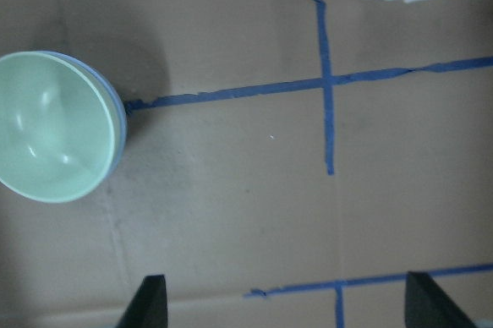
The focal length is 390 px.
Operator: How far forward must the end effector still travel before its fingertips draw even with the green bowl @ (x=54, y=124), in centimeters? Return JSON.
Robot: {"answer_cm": 24.8}
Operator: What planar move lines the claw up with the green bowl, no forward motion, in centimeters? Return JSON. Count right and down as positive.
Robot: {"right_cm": -21.8, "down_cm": -5.3}
